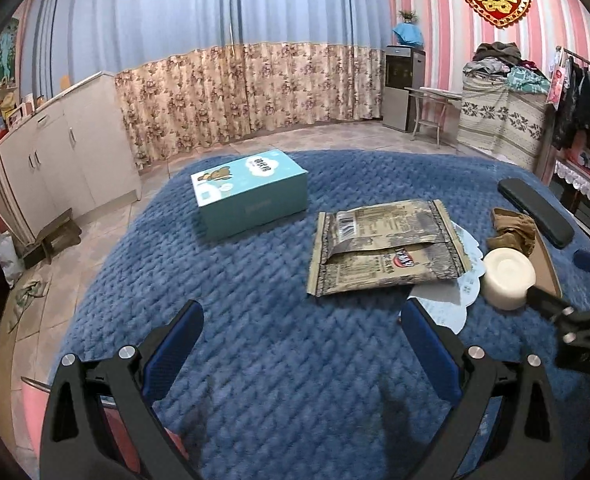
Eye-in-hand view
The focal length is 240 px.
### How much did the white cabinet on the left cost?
The photo can't tell us what the cabinet cost.

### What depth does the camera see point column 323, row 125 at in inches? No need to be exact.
97

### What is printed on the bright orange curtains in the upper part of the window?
The upper curtains are not orange; they are plain light blue.

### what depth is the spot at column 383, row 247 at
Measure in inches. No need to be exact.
7

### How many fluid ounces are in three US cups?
Three US cups hold 24 US fluid ounces.

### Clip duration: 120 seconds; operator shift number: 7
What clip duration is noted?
120 seconds

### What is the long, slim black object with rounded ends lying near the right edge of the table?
It looks like a remote control

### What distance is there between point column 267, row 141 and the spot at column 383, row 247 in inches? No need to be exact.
84

